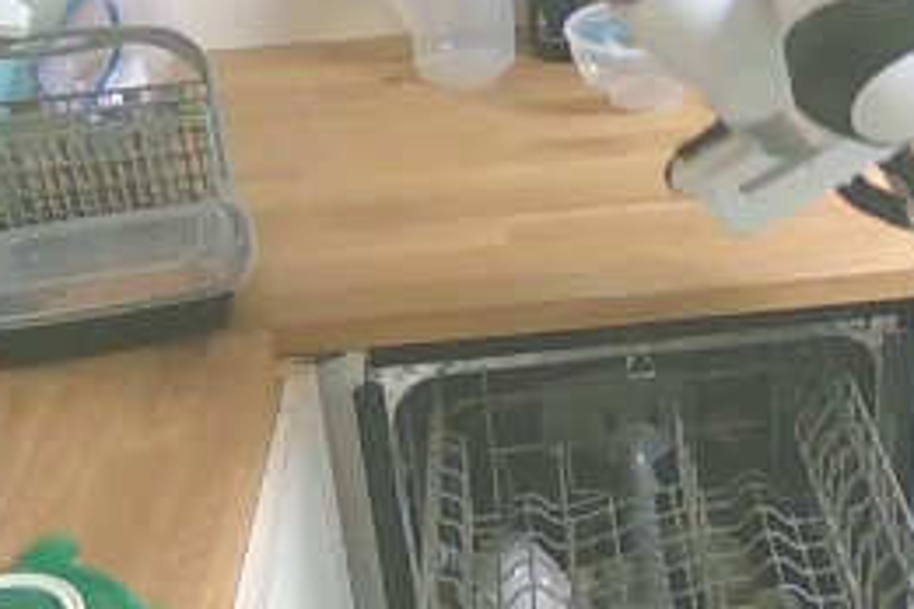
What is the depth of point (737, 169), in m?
0.885
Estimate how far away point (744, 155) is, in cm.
88.0
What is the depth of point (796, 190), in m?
0.910
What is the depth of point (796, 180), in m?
0.902
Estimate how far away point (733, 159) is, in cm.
88.2
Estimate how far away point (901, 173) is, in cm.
92.6
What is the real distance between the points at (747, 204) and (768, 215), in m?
0.021
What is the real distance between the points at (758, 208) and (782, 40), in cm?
17.0
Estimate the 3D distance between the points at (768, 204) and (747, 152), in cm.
5.5
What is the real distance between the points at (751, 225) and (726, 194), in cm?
4.1
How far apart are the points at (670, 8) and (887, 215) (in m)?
0.297
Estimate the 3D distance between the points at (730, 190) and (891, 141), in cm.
20.5
